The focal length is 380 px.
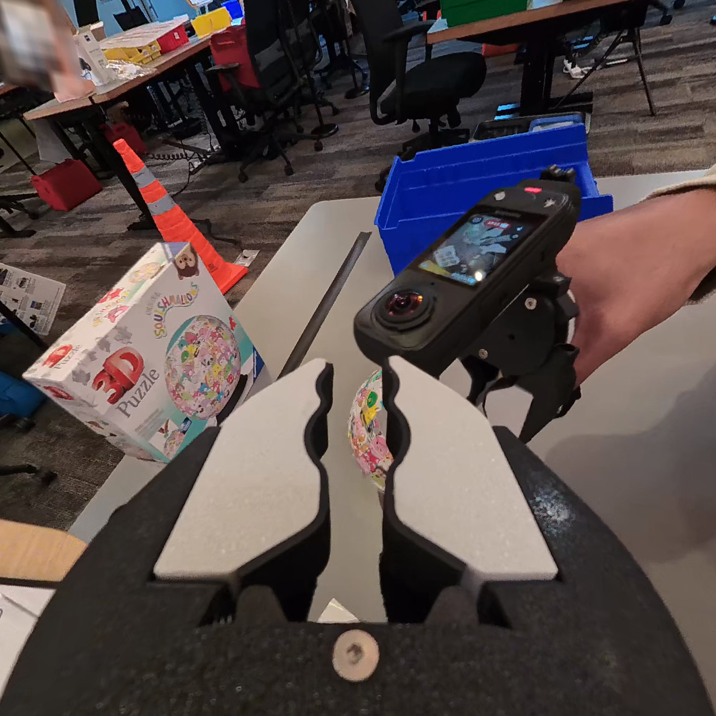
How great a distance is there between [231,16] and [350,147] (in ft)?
4.535

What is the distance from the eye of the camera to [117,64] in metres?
2.270

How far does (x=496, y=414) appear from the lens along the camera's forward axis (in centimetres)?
22.9

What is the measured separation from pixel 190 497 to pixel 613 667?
0.242 feet

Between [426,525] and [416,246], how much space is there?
516 millimetres

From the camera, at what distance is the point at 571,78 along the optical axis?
2794mm

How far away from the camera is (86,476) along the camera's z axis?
4.570ft

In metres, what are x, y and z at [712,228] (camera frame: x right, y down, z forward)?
(0.184, -0.066, 0.204)

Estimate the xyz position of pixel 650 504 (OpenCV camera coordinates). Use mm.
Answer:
(244, 124, 306)

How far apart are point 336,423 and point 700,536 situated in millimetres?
340

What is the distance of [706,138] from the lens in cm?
192.1

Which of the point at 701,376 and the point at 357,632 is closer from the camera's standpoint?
the point at 357,632

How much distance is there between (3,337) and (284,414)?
2167 mm

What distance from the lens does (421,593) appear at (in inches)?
2.72

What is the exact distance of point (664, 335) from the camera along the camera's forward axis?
41.9 cm

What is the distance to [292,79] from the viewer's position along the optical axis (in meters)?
2.883

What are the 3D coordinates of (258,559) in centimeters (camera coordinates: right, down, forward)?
(-1.7, 3.4, 6.2)

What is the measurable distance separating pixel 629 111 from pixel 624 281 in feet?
9.368

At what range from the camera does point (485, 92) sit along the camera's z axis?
2981 millimetres
